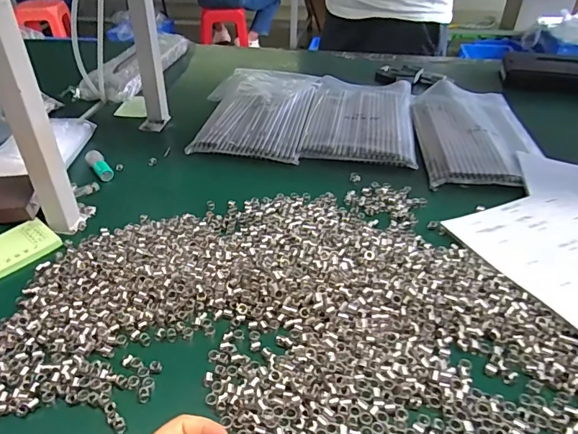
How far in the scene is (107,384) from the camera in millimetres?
396

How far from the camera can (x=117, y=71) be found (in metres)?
0.96

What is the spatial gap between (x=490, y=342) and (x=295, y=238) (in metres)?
0.24

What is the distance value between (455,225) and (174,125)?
0.53 metres

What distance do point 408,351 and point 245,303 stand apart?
0.542ft

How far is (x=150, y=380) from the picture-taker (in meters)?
0.40

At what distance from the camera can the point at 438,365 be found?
1.373 ft

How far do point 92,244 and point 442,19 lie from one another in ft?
4.13

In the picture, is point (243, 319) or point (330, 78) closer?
point (243, 319)

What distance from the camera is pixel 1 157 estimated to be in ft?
2.08

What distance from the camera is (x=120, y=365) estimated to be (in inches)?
16.22

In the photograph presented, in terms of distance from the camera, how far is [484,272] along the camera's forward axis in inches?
20.05

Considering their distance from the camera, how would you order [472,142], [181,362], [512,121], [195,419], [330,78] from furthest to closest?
[330,78]
[512,121]
[472,142]
[181,362]
[195,419]

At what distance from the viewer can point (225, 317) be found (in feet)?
1.52

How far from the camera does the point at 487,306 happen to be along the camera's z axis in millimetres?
469

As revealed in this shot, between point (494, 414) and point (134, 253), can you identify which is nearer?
point (494, 414)

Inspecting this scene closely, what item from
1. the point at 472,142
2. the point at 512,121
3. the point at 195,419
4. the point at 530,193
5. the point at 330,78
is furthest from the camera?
the point at 330,78

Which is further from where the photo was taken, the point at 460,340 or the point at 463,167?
the point at 463,167

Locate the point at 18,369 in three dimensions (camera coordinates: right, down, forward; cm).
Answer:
(-24.7, 13.9, 40.4)

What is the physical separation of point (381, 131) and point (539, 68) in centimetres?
49.9

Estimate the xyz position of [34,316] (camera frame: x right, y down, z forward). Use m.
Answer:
(-0.257, 0.100, 0.448)

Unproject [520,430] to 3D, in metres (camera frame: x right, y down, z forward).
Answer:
(0.183, 0.169, 0.373)

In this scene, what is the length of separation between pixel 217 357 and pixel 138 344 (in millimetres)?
82
